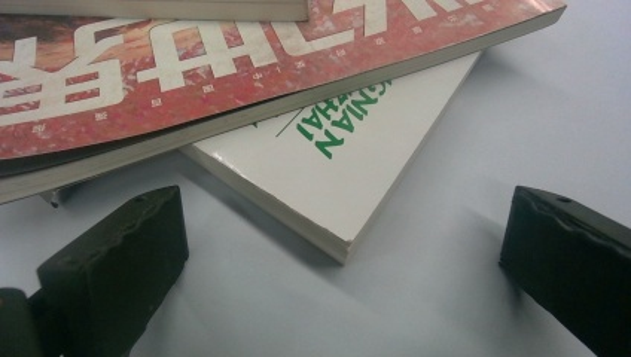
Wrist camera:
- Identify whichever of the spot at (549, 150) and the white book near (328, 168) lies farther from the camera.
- The spot at (549, 150)
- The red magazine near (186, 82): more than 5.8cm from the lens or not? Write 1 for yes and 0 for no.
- 1
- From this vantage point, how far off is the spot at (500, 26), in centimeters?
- 10.2cm
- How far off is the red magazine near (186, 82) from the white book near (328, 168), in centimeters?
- 4.8cm
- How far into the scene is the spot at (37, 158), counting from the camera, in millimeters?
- 77mm
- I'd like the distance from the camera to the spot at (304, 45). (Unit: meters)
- 0.099m
